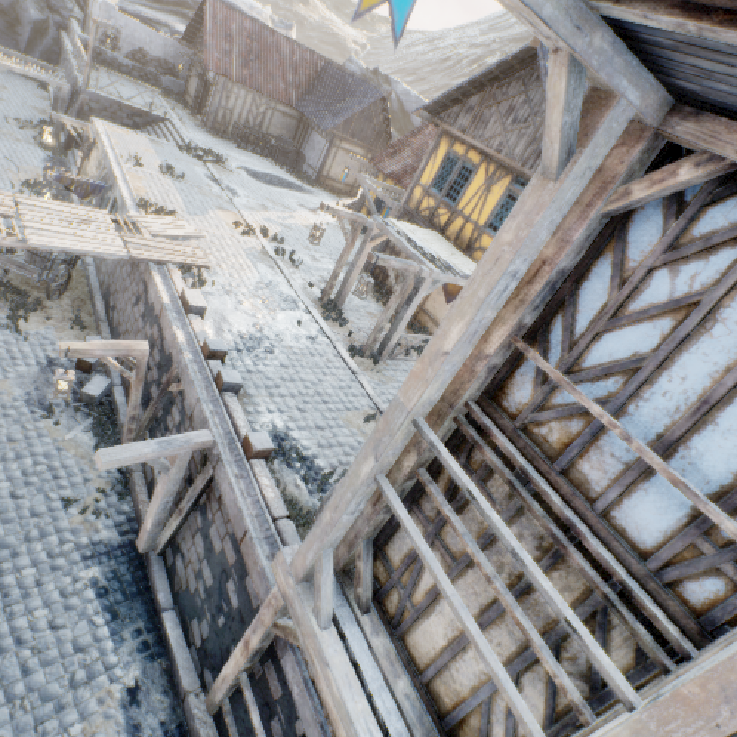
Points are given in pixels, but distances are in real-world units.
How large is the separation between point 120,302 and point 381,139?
19.4m

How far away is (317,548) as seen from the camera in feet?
17.8

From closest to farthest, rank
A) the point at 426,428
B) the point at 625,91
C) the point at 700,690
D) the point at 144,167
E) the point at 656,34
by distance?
the point at 656,34 → the point at 700,690 → the point at 625,91 → the point at 426,428 → the point at 144,167

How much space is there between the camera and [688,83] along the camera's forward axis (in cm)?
292

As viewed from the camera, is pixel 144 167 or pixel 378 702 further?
pixel 144 167

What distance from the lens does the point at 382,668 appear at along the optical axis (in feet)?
17.8

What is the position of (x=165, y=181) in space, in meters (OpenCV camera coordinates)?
(-7.46, -6.88, 16.90)

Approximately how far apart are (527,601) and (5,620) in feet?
27.0

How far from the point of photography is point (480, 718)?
489 cm

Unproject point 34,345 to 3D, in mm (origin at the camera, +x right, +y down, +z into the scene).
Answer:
(-8934, -639, 12475)

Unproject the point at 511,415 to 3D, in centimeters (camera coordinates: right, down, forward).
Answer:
(139, 44, 469)

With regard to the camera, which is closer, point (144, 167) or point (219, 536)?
point (219, 536)

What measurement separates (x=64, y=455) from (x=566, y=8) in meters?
11.8

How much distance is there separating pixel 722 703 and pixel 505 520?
7.14ft

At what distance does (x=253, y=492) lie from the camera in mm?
7753

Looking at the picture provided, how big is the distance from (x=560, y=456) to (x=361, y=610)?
3148mm

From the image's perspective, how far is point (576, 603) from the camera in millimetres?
4180

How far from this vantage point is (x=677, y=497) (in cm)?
362

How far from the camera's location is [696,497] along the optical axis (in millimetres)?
3290

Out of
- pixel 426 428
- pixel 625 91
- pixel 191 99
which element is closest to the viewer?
pixel 625 91

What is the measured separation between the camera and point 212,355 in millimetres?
9724

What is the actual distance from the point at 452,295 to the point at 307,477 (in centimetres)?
886

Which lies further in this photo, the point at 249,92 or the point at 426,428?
the point at 249,92
